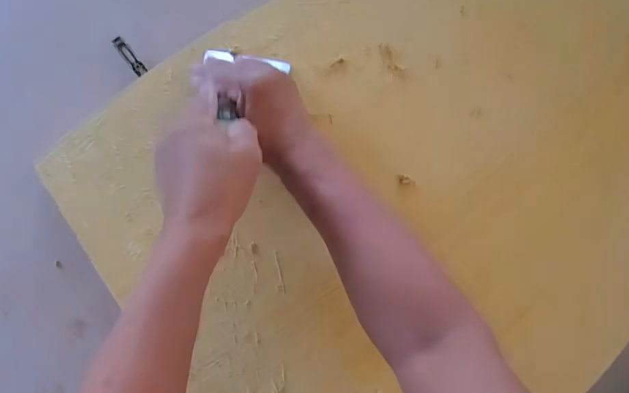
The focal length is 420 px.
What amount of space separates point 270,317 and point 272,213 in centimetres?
11.5

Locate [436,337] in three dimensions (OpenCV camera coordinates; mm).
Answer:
(96, 100, 296)

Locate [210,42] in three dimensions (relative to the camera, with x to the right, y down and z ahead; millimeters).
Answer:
(-115, -190, 477)

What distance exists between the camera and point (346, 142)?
0.482 m

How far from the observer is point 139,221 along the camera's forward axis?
434 millimetres

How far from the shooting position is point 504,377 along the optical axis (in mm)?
276

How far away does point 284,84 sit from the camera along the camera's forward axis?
0.400 meters

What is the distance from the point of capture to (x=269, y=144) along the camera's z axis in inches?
15.23

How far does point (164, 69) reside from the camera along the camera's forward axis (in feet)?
1.505

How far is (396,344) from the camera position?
32.1 cm

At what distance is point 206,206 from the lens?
0.291 m

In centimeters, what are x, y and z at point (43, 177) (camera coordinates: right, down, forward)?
(-32.0, -3.3, 43.0)

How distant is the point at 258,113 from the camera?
38.2 centimetres
